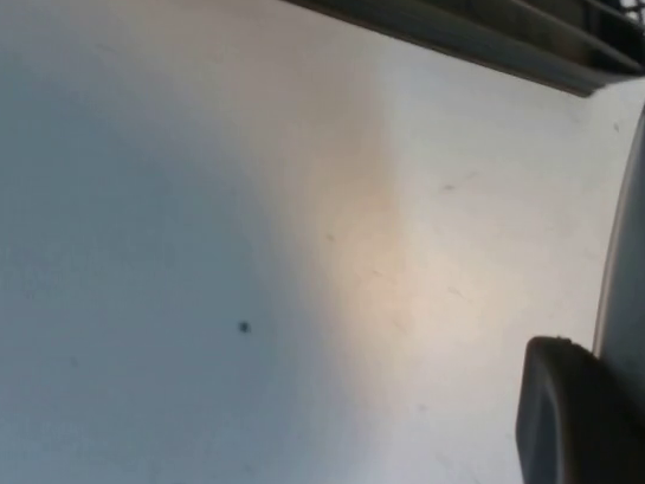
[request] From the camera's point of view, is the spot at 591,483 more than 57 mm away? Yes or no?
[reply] yes
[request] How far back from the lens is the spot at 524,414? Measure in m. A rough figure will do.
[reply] I'd estimate 0.12 m.
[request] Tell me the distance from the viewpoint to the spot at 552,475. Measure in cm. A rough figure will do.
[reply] The spot at 552,475 sits about 10 cm away.
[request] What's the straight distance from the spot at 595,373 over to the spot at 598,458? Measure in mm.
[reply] Looks like 22 mm.
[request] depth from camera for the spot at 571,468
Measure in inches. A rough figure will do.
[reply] Depth: 3 in.
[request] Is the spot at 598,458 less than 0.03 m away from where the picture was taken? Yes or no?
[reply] no
